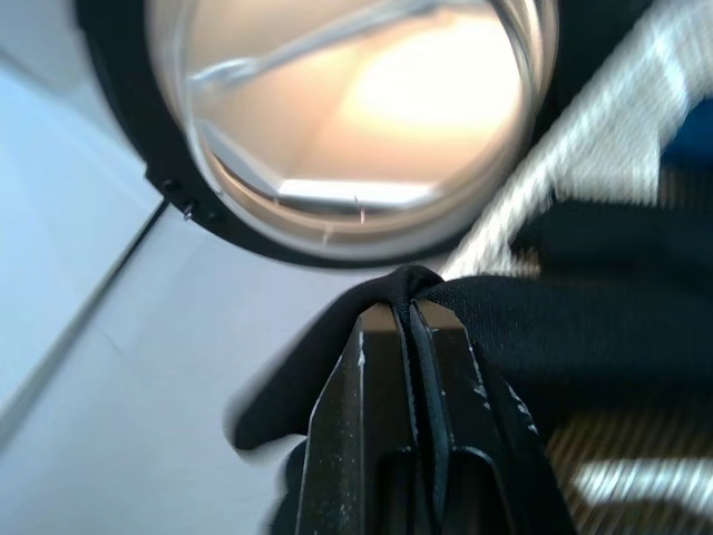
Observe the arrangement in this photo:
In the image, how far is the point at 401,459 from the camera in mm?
70

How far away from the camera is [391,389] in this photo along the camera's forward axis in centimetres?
8.1

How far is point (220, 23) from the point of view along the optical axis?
0.986 feet

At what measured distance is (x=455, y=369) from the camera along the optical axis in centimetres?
8.2

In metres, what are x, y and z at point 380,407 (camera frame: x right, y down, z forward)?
(0.005, 0.024, 0.078)

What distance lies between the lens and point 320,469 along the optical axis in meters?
0.069

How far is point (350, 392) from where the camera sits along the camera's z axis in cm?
8.2

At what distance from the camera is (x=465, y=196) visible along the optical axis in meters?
0.316

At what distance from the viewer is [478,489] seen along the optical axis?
0.065 m

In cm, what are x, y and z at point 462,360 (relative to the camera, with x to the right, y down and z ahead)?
(2.1, 1.7, 8.5)

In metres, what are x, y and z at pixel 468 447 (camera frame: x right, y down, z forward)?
(0.018, 0.027, 0.067)

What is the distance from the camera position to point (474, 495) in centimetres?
6.5
